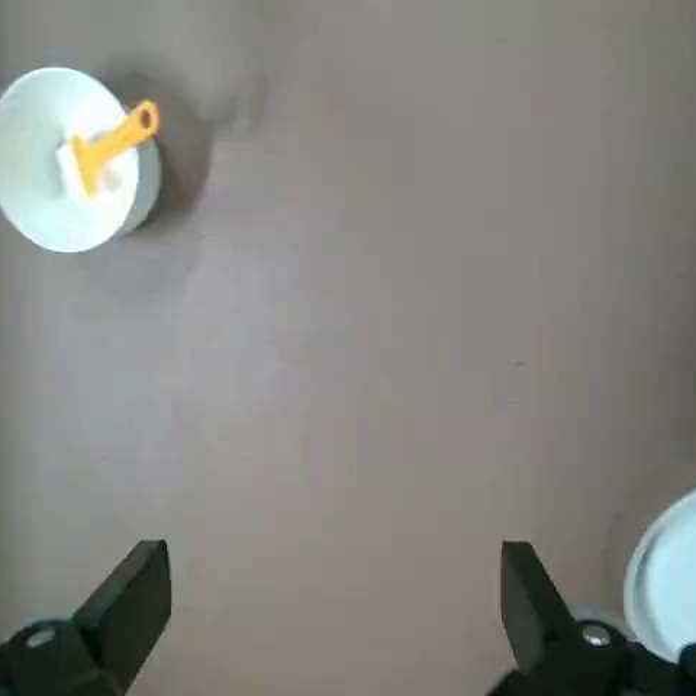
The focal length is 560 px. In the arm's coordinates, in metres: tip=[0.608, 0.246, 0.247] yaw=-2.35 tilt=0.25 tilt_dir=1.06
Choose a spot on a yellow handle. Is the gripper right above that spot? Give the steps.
Yellow handle: pixel (141, 123)
Where the gripper would land: (441, 367)
Gap right in the image ≈ -0.179 m
Gap up in the image ≈ 0.159 m
Image right, in the arm's axes = (cos(yaw), sin(yaw)) = (cos(-2.35), sin(-2.35)) = (-0.703, -0.711)
Image up, in the arm's axes = (-sin(yaw), cos(yaw)) = (0.711, -0.703)
Move = gap right · image right + gap up · image up = -0.179 · (-0.703, -0.711) + 0.159 · (0.711, -0.703) = (0.239, 0.015) m
Goal = tip + move = (0.608, 0.246) + (0.239, 0.015) = (0.847, 0.261) m
Length of the move = √(0.239² + 0.015²) = 0.239 m
Lined up (within 0.02 m)? 0.239 ≥ 0.02, so no
